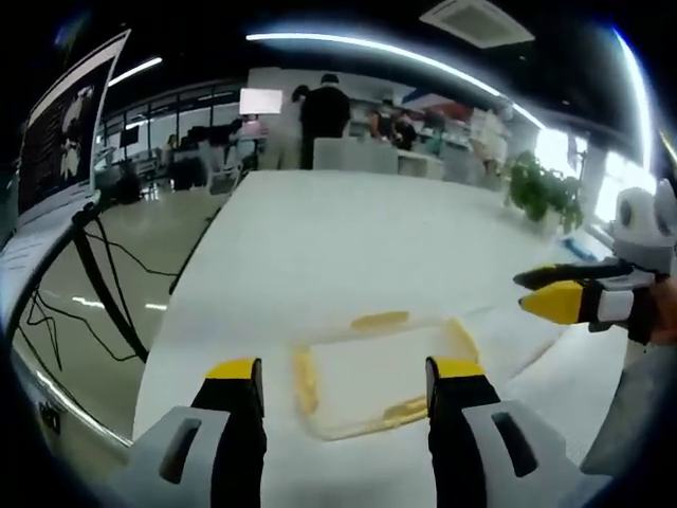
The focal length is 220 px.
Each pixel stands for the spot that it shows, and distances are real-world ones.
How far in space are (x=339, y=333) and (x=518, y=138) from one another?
18.617 ft

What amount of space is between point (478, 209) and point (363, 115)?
415.7cm

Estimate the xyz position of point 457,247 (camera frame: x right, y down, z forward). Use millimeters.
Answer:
(265, -22, 483)

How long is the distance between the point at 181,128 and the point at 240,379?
519.2 cm

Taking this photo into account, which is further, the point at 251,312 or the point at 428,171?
the point at 428,171

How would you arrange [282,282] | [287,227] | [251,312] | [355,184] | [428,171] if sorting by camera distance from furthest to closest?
[428,171]
[355,184]
[287,227]
[282,282]
[251,312]

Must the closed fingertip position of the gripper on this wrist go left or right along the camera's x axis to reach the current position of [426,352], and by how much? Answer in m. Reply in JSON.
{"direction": "right", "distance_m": 0.097}

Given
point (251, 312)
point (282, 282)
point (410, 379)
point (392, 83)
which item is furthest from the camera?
point (392, 83)

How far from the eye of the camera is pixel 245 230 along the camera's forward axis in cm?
48.2

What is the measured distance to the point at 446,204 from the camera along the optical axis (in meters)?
0.791

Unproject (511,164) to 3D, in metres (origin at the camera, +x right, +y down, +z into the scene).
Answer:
(0.696, -0.384, 0.691)

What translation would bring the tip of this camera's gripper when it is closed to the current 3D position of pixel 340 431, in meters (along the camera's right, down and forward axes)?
(-0.002, 0.101, 0.027)

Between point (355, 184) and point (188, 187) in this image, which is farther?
point (188, 187)

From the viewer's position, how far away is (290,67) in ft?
10.546

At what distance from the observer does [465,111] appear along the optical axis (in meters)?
3.577

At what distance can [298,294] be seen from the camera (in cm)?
30.9

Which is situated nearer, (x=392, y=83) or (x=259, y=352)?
(x=259, y=352)

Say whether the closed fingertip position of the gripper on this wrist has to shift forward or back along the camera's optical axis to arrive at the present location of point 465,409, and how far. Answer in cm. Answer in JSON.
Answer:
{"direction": "back", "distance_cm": 6.9}

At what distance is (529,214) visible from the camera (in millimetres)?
630

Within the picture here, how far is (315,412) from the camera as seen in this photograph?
16.7 centimetres

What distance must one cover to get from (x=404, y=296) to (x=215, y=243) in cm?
38.3

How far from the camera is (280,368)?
20.4 centimetres

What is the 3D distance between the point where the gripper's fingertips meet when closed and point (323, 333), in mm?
136

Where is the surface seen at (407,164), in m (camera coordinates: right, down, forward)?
(0.930, -1.360, 3.053)

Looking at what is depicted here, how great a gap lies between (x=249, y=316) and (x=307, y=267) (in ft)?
0.452

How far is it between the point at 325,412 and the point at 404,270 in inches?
10.71

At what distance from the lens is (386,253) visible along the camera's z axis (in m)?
0.429
